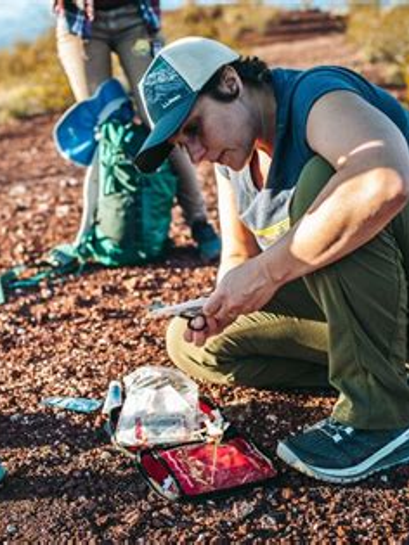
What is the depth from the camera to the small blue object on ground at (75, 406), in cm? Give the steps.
Edges: (41, 401), (101, 407)
Physical size across the line of sight ≈ 22.2 cm
Apparent size = √((101 − 41)² + (407 − 401)²) = 60 px
Focal length ≈ 730 px
Depth = focal length × physical size / apparent size = 730 × 22.2 / 60 = 270.1 cm
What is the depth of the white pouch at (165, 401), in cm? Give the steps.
Edges: (118, 418), (205, 418)
Physical size across the line of sight ≈ 29.3 cm
Apparent size = 205 − 118 = 87 px
Depth = focal length × physical size / apparent size = 730 × 29.3 / 87 = 245.9 cm
